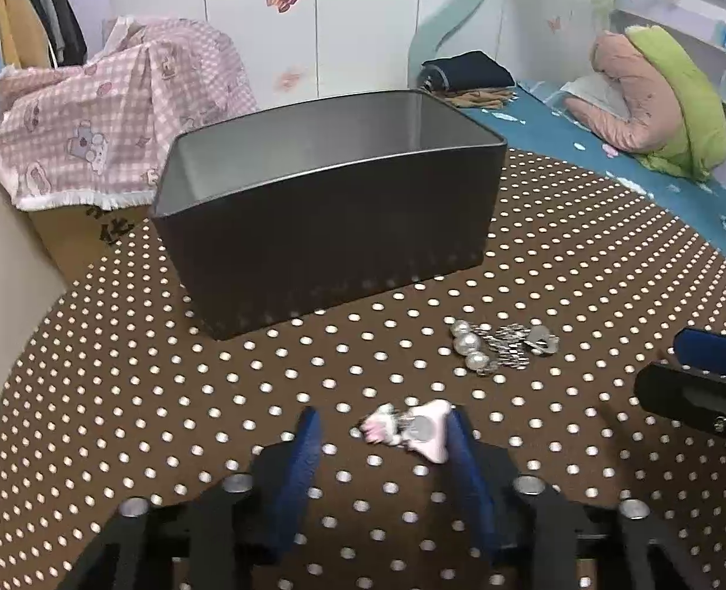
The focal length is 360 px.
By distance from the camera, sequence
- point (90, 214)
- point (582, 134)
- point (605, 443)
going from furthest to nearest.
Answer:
point (582, 134), point (90, 214), point (605, 443)

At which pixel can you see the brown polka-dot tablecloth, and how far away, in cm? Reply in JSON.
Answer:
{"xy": [150, 401], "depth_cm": 13.6}

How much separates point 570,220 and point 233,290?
0.21m

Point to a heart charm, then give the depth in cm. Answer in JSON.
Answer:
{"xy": [499, 345], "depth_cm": 14.5}

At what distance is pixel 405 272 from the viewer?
0.553 feet

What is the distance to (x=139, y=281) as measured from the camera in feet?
0.62

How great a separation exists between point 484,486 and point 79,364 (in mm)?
198

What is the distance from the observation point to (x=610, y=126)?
3.411 ft

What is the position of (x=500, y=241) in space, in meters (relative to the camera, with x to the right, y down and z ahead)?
(0.079, -0.032, 0.197)

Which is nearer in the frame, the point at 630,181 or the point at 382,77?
the point at 630,181

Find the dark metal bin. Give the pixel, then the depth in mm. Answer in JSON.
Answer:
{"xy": [326, 249], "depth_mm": 144}

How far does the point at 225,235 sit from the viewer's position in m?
0.12

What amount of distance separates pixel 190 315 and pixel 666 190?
1337 millimetres

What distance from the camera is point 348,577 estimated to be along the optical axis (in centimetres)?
8.9

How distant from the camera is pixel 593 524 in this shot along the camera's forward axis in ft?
0.18

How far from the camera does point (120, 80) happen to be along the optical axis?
18.22 inches

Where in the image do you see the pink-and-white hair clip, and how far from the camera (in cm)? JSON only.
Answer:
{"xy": [414, 430], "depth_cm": 11.9}

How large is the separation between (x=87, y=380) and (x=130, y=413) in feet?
0.13

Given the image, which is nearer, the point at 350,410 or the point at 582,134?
the point at 350,410

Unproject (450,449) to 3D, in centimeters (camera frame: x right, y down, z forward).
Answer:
(2.7, 4.7, 10.2)

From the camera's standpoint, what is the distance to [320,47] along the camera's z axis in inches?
46.06
